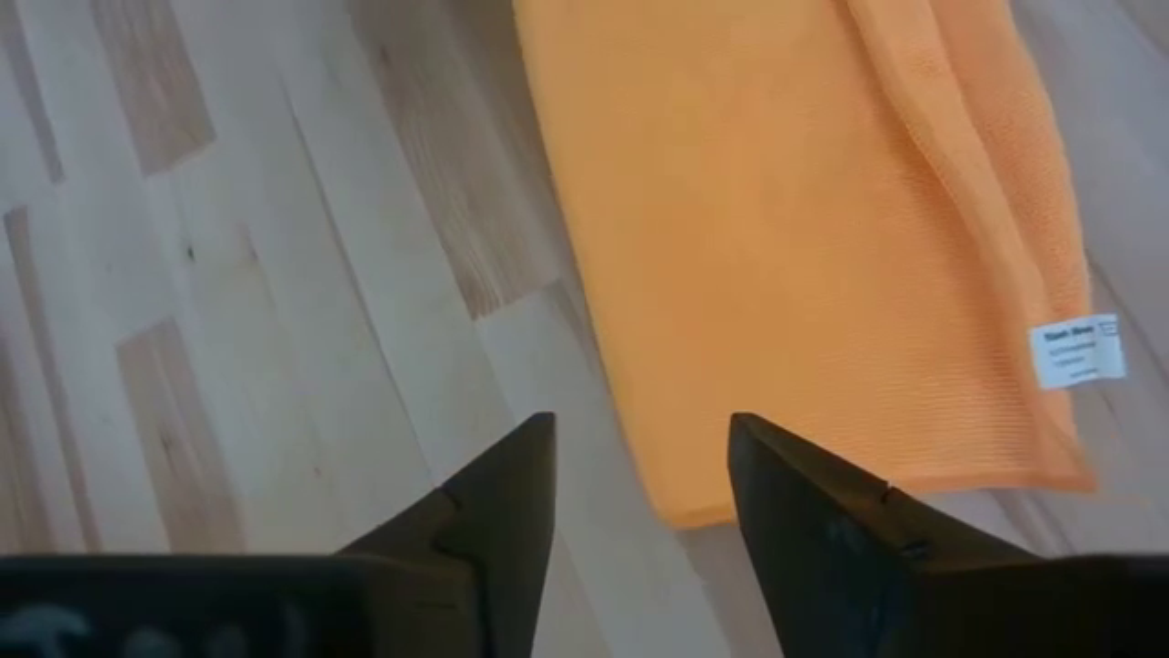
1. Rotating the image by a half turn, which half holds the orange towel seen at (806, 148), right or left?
left
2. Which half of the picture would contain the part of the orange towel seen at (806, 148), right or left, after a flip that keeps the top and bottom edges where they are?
left
